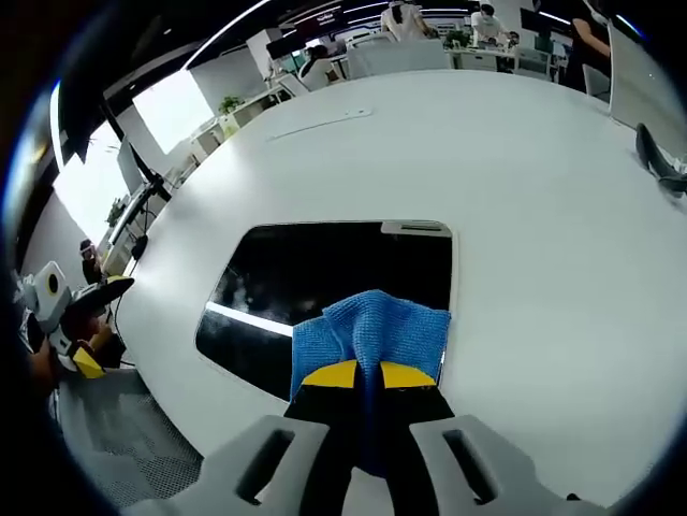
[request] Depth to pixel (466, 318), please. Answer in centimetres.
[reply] 13.3 centimeters
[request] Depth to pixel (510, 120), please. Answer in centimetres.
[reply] 27.1 centimeters
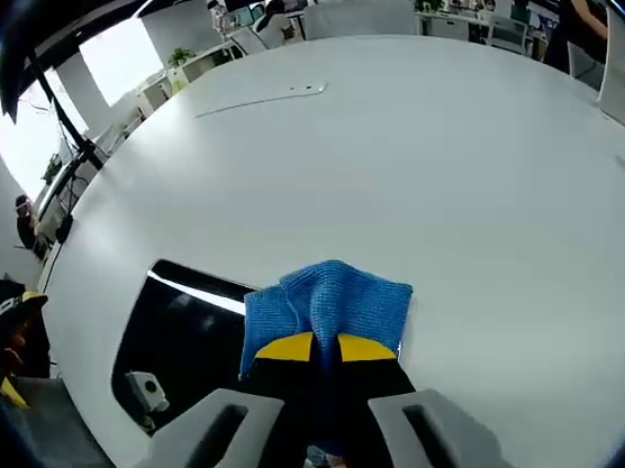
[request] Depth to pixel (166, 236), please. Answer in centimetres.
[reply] 22.6 centimeters
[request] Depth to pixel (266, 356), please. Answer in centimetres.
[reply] 8.4 centimeters
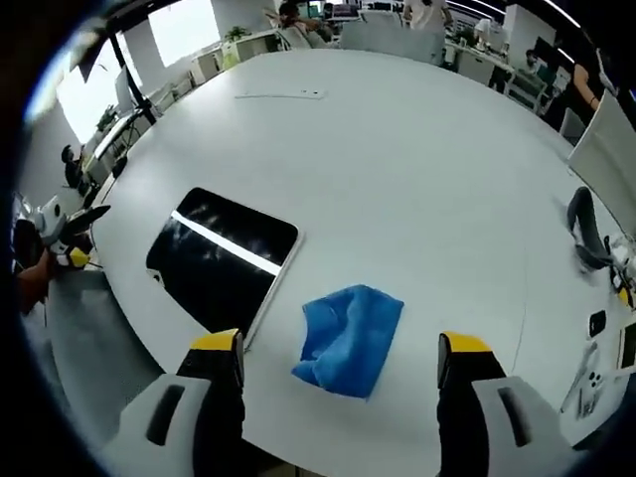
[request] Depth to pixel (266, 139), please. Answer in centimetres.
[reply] 33.8 centimeters
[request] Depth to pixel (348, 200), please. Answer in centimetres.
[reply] 26.2 centimeters
